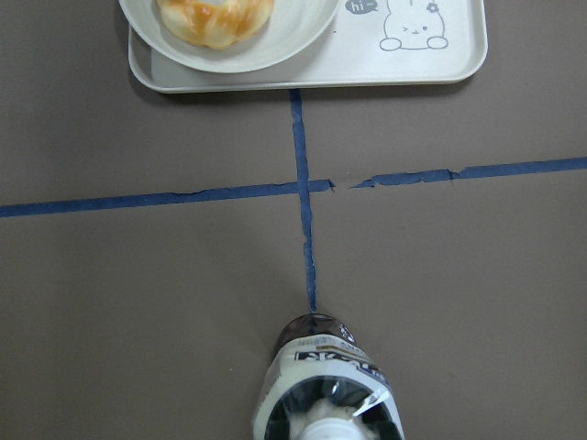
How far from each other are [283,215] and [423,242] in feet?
0.39

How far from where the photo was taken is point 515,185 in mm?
362

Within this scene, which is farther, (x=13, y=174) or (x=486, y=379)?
(x=13, y=174)

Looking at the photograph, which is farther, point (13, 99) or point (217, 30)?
point (13, 99)

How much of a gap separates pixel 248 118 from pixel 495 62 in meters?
0.23

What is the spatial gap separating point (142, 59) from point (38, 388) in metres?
0.29

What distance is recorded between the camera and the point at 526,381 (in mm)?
344

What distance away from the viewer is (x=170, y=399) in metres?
0.34

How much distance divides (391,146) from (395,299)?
0.13 metres

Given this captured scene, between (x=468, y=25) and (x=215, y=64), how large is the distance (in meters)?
0.23

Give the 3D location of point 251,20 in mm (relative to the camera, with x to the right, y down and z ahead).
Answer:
(-36, -165, 353)

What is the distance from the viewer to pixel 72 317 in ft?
1.16

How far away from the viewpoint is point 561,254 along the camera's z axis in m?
0.35

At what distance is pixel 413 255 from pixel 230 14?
251 millimetres

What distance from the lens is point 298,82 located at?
1.195 feet

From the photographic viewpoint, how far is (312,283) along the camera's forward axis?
35.5cm

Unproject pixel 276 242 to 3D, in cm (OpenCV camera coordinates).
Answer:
(-1.5, 2.0, 35.9)

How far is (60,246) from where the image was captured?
36.0cm

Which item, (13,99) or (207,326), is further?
(13,99)

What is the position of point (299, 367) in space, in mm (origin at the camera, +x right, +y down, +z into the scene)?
(3, 79, 224)

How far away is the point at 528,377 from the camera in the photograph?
34.4cm
